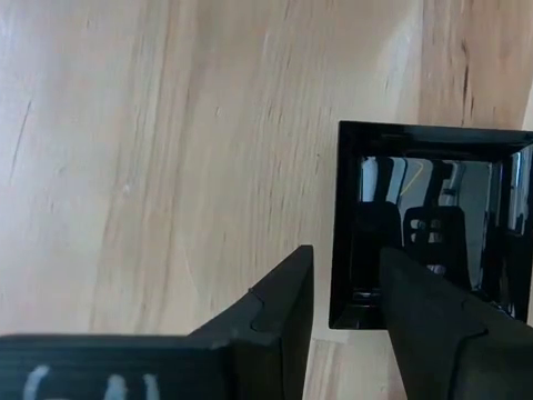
need the TCP aimed at the glossy black square mini plate at column 441, row 190, camera frame up or down?
up
Does reaching the glossy black square mini plate at column 441, row 190 mean moving the hand left or right?
right
how much further does the gripper need to advance to be level with the glossy black square mini plate at column 441, row 190
Report lengths in cm.
1.8
